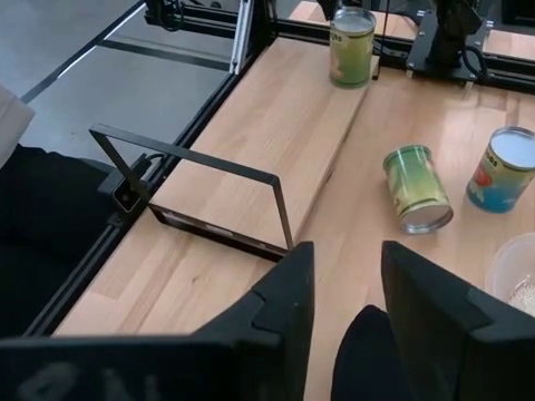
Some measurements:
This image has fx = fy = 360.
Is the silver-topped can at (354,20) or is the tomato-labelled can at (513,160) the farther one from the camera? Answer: The more distant is the silver-topped can.
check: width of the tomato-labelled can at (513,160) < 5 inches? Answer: Yes
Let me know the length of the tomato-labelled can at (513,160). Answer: I'd say 4 inches.
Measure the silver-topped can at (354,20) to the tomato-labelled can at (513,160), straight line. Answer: roughly 11 inches
